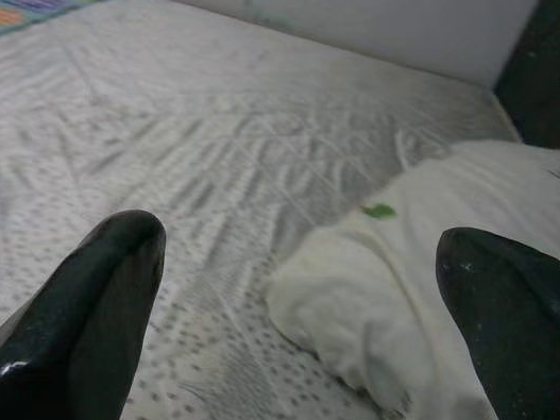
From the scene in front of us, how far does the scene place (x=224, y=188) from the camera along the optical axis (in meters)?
0.656

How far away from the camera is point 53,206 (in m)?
0.545

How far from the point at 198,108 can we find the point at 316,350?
1.844 feet

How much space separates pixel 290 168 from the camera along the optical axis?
745 mm

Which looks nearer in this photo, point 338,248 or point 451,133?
point 338,248

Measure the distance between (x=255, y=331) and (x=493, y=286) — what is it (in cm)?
40.5

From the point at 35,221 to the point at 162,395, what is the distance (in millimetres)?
278

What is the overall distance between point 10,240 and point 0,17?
803 mm

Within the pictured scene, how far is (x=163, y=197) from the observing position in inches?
23.91

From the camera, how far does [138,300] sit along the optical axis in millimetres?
85

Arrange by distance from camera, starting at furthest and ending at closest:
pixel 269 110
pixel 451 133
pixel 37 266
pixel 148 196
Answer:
pixel 451 133 > pixel 269 110 > pixel 148 196 > pixel 37 266

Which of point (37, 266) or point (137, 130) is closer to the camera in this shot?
point (37, 266)

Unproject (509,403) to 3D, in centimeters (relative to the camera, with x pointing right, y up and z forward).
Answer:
(4.1, -3.4, 7.6)

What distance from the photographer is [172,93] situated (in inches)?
34.54

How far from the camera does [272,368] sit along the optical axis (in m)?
0.433

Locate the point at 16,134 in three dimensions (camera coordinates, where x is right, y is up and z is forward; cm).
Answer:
(-40.5, 11.6, 65.6)

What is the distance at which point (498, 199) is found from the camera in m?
0.469

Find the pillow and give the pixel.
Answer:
(429,279)
